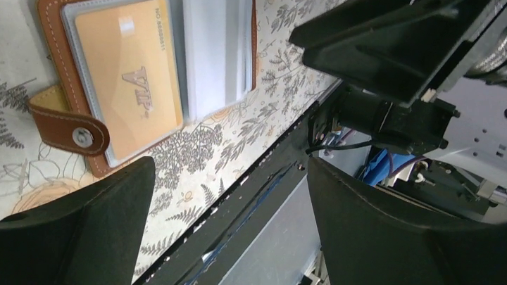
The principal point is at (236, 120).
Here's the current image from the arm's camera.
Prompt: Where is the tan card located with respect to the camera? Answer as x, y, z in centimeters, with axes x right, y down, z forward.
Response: [-5.9, -4.7, 15.9]

